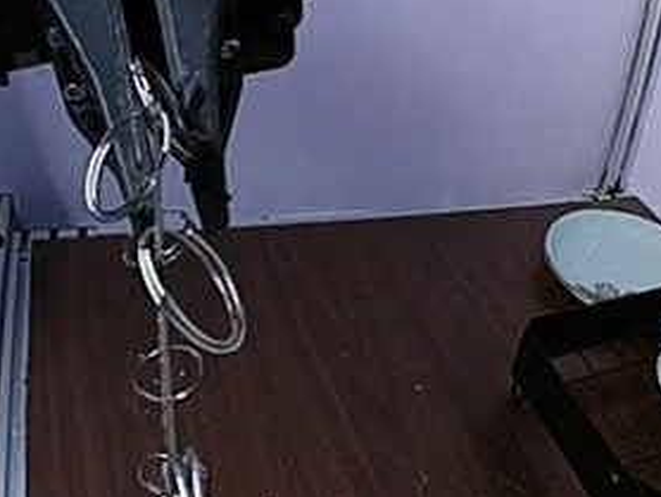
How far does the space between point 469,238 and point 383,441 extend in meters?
0.298

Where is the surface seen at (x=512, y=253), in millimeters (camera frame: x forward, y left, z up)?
(822, -188, -7)

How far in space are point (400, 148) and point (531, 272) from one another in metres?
0.202

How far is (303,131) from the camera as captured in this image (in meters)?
0.834

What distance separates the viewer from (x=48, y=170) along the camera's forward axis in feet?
2.551

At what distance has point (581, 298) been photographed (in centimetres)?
74.1

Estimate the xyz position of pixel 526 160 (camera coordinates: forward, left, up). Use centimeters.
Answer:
(94.6, -23.6, 10.1)

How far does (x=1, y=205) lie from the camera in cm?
76.8

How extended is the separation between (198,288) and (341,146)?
23.8 centimetres

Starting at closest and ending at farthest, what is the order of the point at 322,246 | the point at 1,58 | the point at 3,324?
the point at 1,58 → the point at 3,324 → the point at 322,246

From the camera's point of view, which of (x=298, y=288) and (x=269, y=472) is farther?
(x=298, y=288)

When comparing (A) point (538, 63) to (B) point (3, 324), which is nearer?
(B) point (3, 324)

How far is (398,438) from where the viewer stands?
0.601 metres

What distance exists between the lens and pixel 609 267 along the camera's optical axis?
2.617ft

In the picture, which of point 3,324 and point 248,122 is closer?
point 3,324

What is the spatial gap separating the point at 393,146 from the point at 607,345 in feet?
1.067

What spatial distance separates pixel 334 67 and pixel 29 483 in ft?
1.629

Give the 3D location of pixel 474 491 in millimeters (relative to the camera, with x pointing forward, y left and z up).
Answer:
(565, -107, -175)

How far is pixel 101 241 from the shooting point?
75.6 cm

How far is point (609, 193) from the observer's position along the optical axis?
986mm

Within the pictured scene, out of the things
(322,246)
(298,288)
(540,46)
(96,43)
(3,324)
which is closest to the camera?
(96,43)

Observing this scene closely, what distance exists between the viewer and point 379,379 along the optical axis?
652mm

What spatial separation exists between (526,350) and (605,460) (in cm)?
11.9
